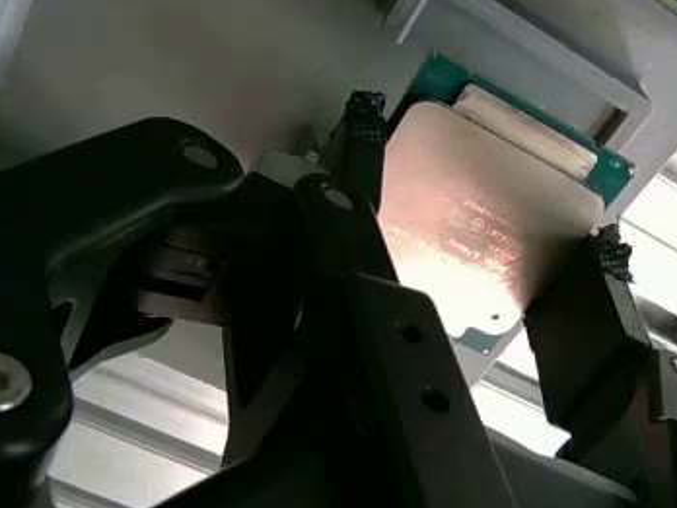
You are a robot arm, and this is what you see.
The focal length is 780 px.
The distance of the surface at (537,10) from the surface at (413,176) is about 0.051 m.
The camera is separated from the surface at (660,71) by 0.163 m.
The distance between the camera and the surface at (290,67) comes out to 0.174 m.
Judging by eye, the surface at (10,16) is 0.171 m from the camera.
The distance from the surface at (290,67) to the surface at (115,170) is 0.082 m.
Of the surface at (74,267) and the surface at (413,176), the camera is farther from the surface at (413,176).
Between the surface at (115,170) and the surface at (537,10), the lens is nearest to the surface at (115,170).
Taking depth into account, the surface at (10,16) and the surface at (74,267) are 0.105 m apart.
